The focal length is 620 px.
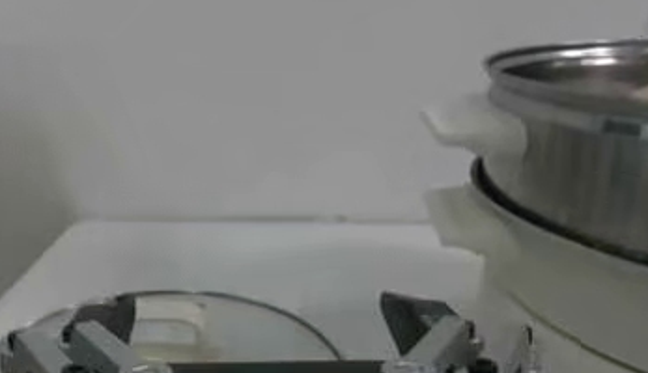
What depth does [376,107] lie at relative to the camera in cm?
68.5

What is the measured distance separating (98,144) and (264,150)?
19.3 cm

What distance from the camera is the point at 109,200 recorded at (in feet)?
2.31

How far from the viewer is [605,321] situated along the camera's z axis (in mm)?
315

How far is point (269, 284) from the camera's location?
0.58m

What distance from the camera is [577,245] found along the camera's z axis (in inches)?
12.17

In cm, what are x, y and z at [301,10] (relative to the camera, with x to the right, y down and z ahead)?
(-2.5, -18.7, 64.6)

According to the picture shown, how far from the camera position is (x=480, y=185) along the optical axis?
382mm

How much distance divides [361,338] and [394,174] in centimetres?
25.5

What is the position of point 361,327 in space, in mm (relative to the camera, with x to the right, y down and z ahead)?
(28, 114, 514)

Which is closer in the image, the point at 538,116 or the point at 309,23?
the point at 538,116

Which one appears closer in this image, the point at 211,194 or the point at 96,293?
the point at 96,293

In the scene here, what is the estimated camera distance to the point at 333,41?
25.95 inches

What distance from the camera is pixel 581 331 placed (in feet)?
1.07

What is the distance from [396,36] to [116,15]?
0.30m

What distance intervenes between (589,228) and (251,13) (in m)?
0.44

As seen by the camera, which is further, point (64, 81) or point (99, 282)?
point (64, 81)
